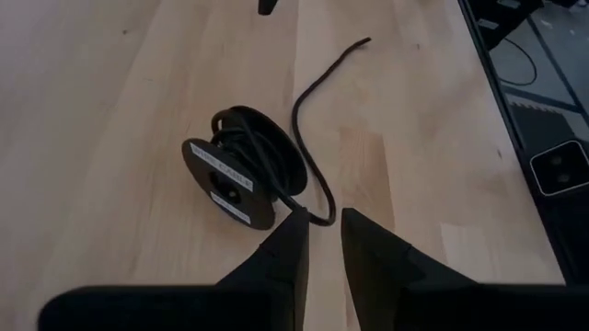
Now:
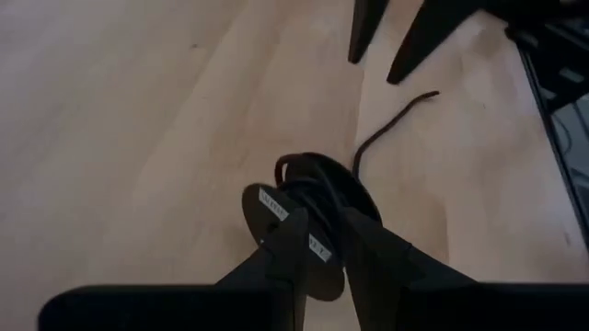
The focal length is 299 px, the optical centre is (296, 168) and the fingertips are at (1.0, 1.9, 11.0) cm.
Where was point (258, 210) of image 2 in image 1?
[195, 161]
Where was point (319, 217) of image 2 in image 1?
[244, 157]
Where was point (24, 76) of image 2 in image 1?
out of view
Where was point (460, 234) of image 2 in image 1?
[399, 166]
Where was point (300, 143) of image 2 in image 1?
[240, 99]
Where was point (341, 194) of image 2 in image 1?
[267, 140]
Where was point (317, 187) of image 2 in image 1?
[244, 135]
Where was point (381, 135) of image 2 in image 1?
[318, 85]
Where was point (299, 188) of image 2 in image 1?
[228, 138]
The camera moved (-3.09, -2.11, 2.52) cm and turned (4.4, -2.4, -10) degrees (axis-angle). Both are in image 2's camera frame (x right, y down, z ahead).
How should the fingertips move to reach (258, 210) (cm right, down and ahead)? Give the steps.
Match in image 1: (195, 161)
Lens distortion: small
Corrected for the turn = (195, 161) rotated by (-4.4, 2.4, 10) degrees = (210, 168)
Shift in x = 210 − 258 = -48 px
Pixels from centre = 210 − 296 = -86 px
Depth = (focal length × move right − pixels from centre × move ahead) ÷ shift = (299 × (-3.09) − (-86) × 2.52) ÷ (-48) = (-923.91 − (-216.72)) ÷ (-48) = -707.19 ÷ (-48) = 14.7 cm
Right of the camera = (x − centre x) × depth ÷ focal length = (258 − 296) × 14.7 ÷ 299 = -1.9 cm
Down from the camera = (y − centre y) × depth ÷ focal length = (210 − 168) × 14.7 ÷ 299 = 2.1 cm
Offset = (right, down, depth) − fingertips = (-1.9, 2.1, 14.7) − (1.0, 1.9, 11.0) = (-2.9, 0.2, 3.7) cm
Would the fingertips close on that exact spot? no
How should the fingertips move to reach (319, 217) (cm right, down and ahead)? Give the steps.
Match in image 1: (244, 157)
Lens distortion: small
Corrected for the turn = (244, 157) rotated by (-4.4, 2.4, 10) degrees = (257, 172)
Shift in x = 257 − 319 = -62 px
Pixels from centre = 257 − 296 = -39 px
Depth = (focal length × move right − pixels from centre × move ahead) ÷ shift = (299 × (-3.09) − (-39) × 2.52) ÷ (-62) = (-923.91 − (-98.28)) ÷ (-62) = -825.63 ÷ (-62) = 13.3 cm
Right of the camera = (x − centre x) × depth ÷ focal length = (319 − 296) × 13.3 ÷ 299 = 1.0 cm
Down from the camera = (y − centre y) × depth ÷ focal length = (217 − 168) × 13.3 ÷ 299 = 2.2 cm
Offset = (right, down, depth) − fingertips = (1.0, 2.2, 13.3) − (1.0, 1.9, 11.0) = (0.0, 0.3, 2.3) cm
Would the fingertips close on that exact spot? no
